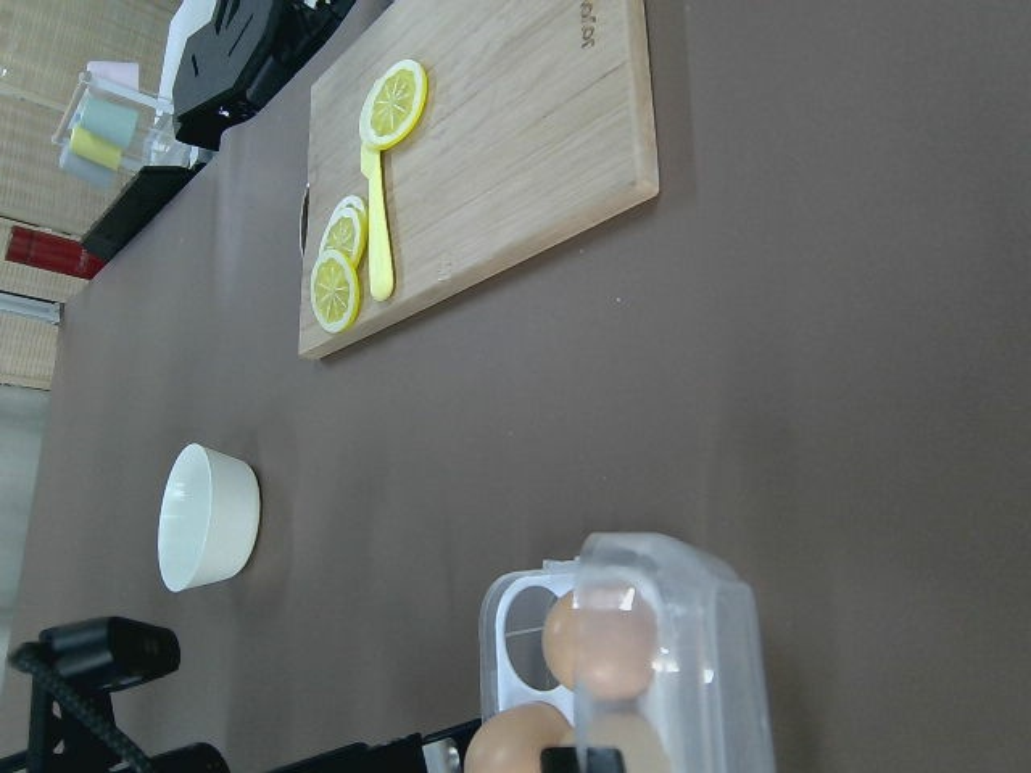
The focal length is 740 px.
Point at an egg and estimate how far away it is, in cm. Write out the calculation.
Location: (509, 741)
Edges: (472, 737), (561, 737)
Size in pixels = 561 - 472 = 89 px
Actual size: about 3.3 cm
Depth = focal length * actual size / size in pixels = 740 * 3.3 / 89 = 27.4 cm
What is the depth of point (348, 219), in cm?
51.9
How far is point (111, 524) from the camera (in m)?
0.94
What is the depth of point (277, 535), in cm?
57.9
